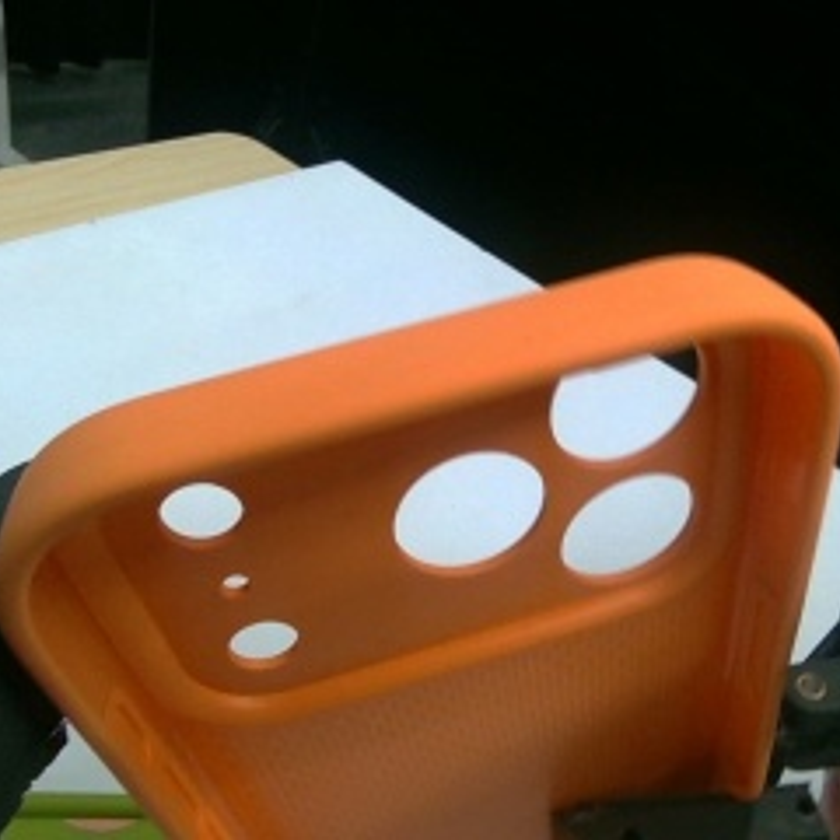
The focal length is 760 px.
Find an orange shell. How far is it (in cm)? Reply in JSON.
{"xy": [432, 579], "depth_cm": 7.8}
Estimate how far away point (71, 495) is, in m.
0.056
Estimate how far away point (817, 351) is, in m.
0.062
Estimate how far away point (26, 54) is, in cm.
194.7
